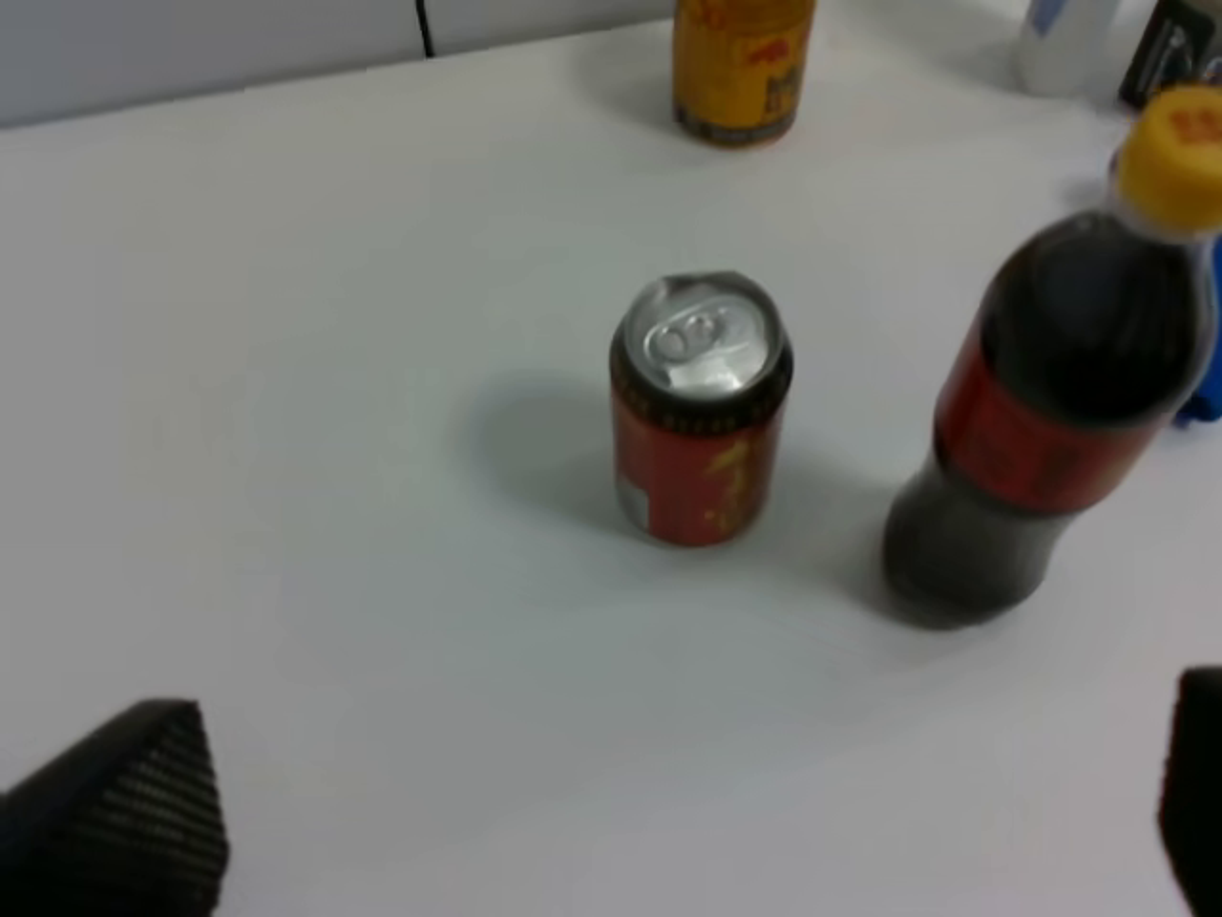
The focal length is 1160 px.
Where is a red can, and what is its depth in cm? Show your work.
Pixel: (699, 411)
Opposite edges: (613, 408), (781, 408)
Span in pixels = 781 − 613 = 168 px
Physical span ≈ 5.7 cm
Depth = focal length × physical span ÷ span in pixels = 1160 × 5.7 ÷ 168 = 39.4 cm
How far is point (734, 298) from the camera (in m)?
0.39
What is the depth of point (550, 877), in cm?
40.3
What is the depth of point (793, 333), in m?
0.52
